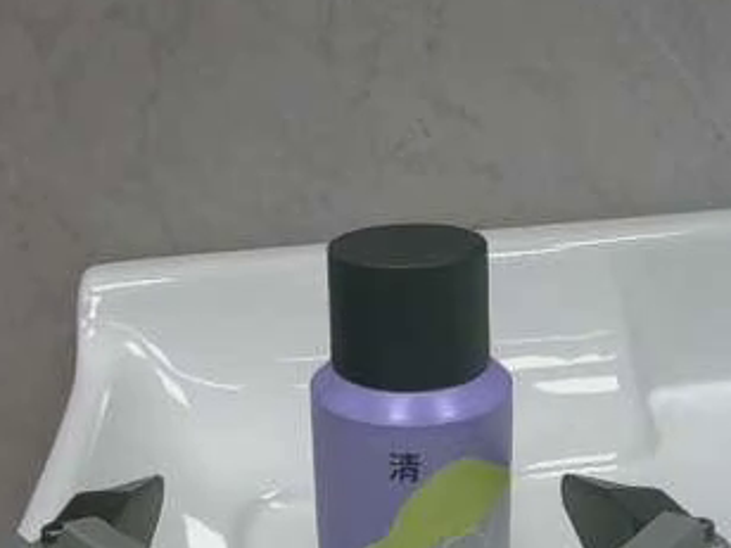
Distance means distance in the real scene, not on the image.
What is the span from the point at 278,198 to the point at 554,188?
0.113m

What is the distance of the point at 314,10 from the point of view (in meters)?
0.357

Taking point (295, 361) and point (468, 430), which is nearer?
point (468, 430)

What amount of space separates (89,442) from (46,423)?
0.132 metres

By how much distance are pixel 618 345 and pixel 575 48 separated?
118mm

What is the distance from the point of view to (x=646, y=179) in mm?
395

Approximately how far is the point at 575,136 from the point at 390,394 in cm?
22.6

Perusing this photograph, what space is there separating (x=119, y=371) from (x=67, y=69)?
0.119 metres

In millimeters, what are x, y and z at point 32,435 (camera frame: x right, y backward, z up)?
(-143, -393, -69)

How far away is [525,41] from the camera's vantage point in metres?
0.371

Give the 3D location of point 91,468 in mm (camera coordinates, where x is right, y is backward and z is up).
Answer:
(-80, -271, -57)

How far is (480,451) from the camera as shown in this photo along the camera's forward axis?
0.192m

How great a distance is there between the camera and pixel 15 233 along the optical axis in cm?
36.7

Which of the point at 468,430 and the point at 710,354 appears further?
the point at 710,354

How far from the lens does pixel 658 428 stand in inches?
14.28

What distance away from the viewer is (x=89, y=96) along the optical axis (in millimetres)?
355

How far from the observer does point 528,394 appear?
0.353 meters

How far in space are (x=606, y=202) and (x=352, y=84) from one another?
0.118 meters

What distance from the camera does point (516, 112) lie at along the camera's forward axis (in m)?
0.379

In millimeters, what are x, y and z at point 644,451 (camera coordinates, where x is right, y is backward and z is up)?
(102, -347, -65)
